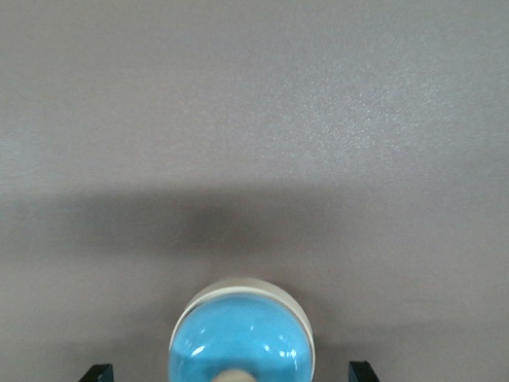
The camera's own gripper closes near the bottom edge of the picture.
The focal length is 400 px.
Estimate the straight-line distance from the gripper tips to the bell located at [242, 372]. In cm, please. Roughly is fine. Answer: approx 3 cm
